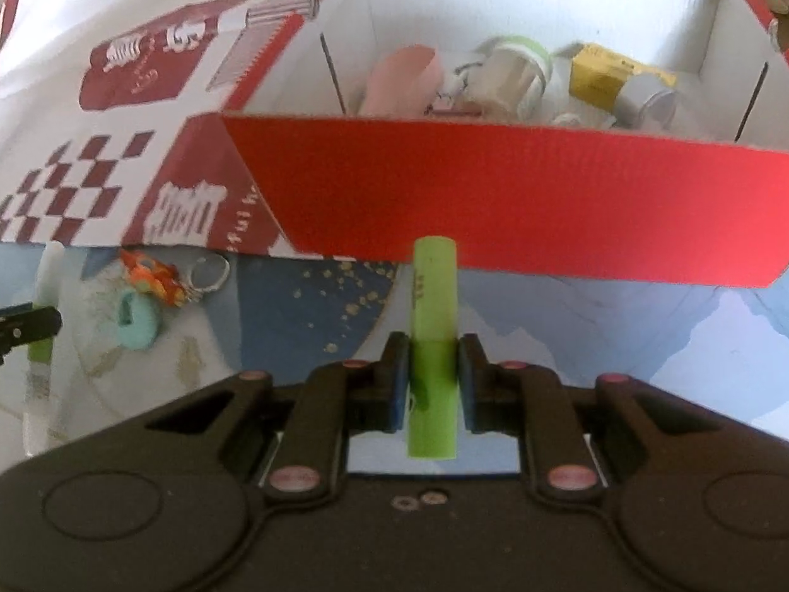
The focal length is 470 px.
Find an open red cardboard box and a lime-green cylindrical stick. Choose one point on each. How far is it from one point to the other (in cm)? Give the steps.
Open red cardboard box: pixel (540, 195), depth ≈ 18.7 cm
Lime-green cylindrical stick: pixel (433, 327), depth ≈ 13.2 cm
Gap across the image ≈ 6.0 cm
Depth gap = 18.7 − 13.2 = 5.5 cm
Straight-line distance = √(gap across the image² + depth gap²) = √(6.0² + 5.5²) = 8.1 cm
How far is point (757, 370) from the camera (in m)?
0.199
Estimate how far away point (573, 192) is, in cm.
18.1
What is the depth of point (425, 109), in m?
0.304
